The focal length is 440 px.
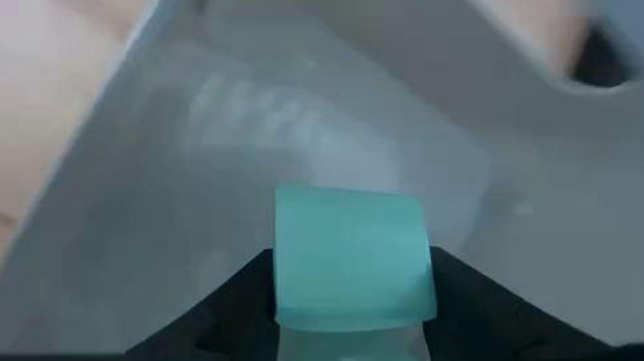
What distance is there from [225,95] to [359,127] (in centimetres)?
4.8

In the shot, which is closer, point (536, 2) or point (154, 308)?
point (154, 308)

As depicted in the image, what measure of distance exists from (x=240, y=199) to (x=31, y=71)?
0.069 meters

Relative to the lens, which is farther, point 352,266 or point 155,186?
point 155,186

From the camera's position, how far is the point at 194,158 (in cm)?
13.5

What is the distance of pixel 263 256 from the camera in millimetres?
100

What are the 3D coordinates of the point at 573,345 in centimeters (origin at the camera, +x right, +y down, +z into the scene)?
(3.6, 2.4, 6.2)

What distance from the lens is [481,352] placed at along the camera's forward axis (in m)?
0.072

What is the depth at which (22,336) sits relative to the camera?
118 millimetres

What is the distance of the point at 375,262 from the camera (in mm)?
88

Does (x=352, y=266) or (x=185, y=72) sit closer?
(x=352, y=266)

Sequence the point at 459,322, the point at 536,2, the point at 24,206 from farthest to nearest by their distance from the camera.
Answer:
the point at 536,2, the point at 24,206, the point at 459,322

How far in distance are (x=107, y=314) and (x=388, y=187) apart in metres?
0.103

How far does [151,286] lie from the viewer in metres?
0.131

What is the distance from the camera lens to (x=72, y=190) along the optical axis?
12.1cm

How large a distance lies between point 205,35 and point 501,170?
0.127 meters

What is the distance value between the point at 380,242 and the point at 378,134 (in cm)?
7.5

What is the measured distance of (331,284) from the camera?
3.30 inches

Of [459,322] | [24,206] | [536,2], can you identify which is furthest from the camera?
[536,2]

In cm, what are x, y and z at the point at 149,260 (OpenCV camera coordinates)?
(-5.3, 2.5, 13.1)

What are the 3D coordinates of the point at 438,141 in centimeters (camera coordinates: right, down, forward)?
(4.4, -1.5, 16.9)

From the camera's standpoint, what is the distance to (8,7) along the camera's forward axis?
11.2 centimetres

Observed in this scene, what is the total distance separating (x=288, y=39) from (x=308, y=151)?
0.123ft
